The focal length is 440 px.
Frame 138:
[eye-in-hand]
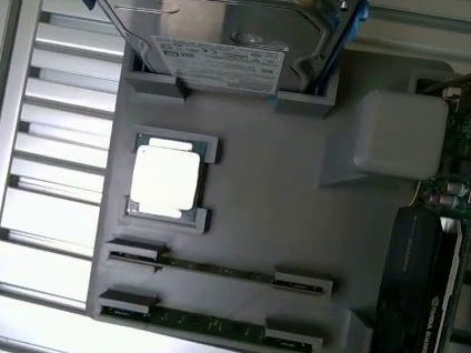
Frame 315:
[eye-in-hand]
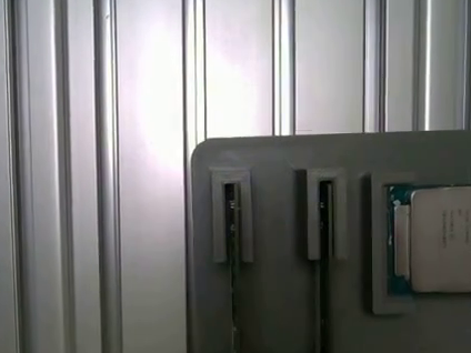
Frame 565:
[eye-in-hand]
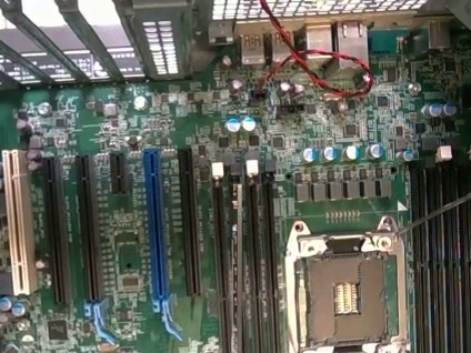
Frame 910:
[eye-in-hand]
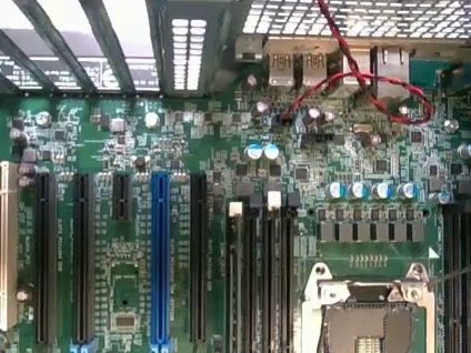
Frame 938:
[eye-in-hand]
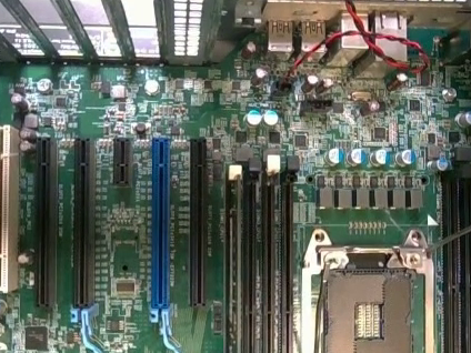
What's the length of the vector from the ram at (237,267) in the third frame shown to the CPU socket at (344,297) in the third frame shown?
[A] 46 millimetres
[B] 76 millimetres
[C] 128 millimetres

B

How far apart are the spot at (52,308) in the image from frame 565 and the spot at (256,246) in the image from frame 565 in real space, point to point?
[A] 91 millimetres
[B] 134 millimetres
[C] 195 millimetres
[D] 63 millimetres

B

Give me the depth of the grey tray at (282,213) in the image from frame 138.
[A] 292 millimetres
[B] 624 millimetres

A

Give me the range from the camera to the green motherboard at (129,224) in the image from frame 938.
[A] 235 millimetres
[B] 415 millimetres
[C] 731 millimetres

A

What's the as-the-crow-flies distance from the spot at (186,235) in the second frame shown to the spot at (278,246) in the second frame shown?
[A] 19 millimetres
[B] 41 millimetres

B

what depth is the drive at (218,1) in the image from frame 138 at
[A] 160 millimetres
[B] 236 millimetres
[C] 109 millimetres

A

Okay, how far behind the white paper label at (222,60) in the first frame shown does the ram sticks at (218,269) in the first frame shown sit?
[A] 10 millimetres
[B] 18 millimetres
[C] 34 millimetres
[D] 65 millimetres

D

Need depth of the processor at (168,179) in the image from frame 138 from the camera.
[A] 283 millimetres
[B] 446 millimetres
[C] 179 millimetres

A

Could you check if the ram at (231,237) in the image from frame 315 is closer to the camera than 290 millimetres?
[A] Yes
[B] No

A

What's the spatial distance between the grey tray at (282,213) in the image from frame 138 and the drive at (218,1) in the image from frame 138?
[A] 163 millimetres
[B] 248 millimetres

A

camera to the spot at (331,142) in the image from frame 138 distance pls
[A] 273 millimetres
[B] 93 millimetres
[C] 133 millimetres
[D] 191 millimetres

A

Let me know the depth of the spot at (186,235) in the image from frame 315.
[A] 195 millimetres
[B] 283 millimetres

A

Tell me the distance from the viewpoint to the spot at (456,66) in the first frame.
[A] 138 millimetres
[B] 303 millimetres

B

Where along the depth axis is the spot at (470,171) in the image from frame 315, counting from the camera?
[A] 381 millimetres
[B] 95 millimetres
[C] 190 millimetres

C

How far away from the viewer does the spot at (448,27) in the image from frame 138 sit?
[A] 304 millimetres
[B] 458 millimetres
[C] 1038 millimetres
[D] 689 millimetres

A

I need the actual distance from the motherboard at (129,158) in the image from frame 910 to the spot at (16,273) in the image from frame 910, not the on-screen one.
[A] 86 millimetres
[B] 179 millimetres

A

